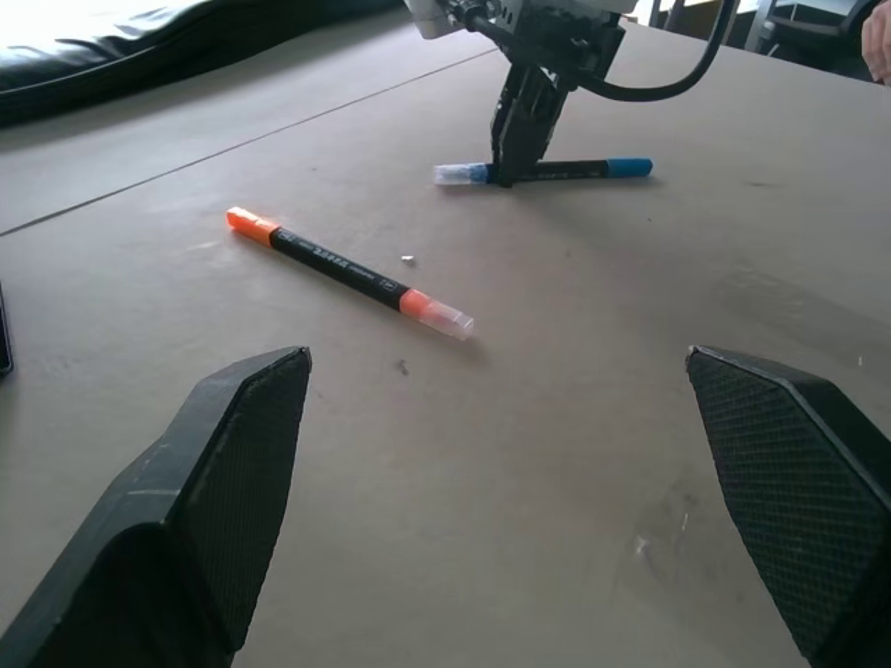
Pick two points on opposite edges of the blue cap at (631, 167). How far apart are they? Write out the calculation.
Physical size ≈ 2.9 cm
Opposite edges: (609, 167), (652, 167)
Size in pixels = 652 − 609 = 43 px
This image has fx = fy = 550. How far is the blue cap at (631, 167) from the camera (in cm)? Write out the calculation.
Distance = focal length × physical size ÷ size in pixels = 550 × 2.9 ÷ 43 = 37.1 cm
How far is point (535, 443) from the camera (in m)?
0.206
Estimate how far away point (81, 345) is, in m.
0.234
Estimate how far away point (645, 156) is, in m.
0.385
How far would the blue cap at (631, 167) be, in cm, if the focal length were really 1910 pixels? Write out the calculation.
Distance = focal length × physical size ÷ size in pixels = 1910 × 2.9 ÷ 43 = 128.8 cm
